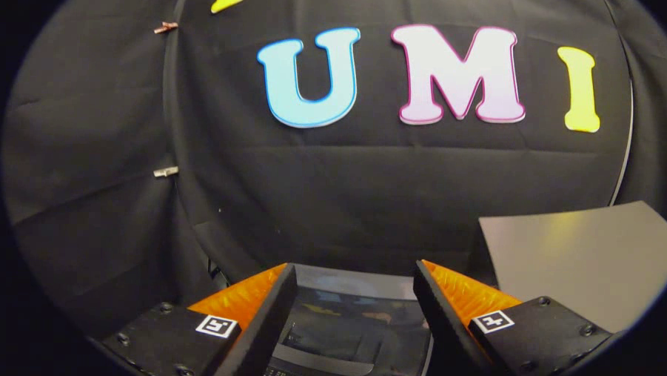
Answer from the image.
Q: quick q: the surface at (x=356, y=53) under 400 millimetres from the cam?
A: no
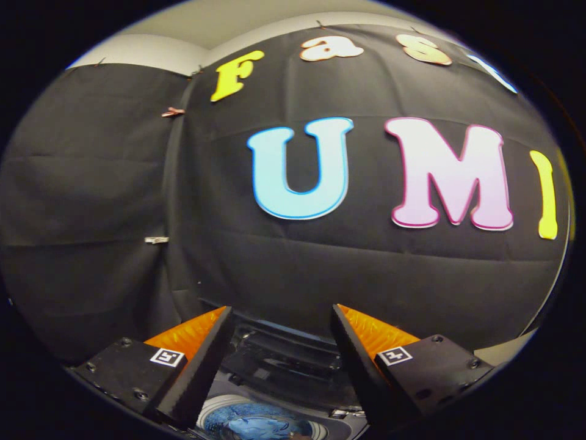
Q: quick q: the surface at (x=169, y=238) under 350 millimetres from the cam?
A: no
